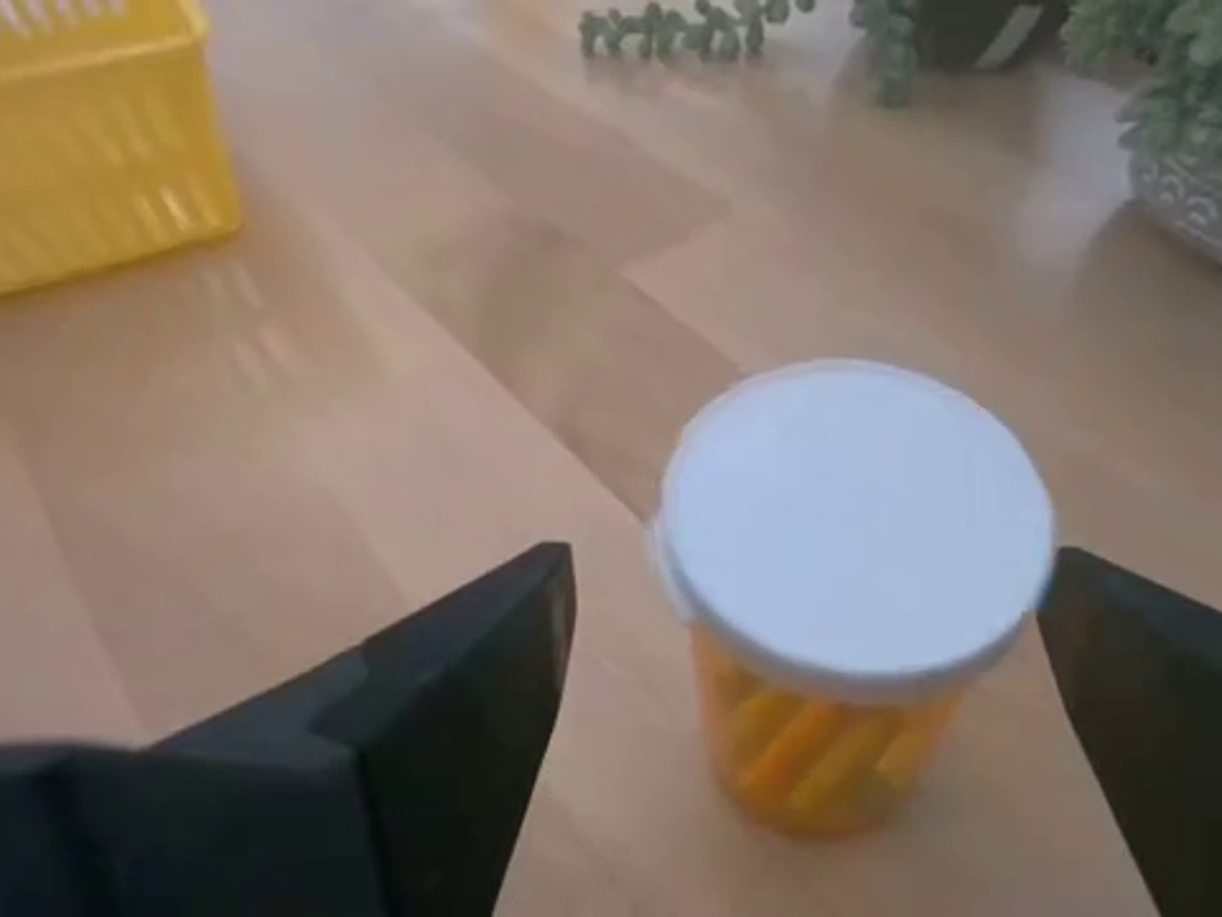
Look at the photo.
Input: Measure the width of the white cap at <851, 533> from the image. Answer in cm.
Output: 4.3 cm
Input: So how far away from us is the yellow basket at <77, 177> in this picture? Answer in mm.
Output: 200 mm
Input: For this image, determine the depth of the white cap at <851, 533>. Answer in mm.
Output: 93 mm
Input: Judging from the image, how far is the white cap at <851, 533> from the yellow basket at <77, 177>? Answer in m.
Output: 0.217 m
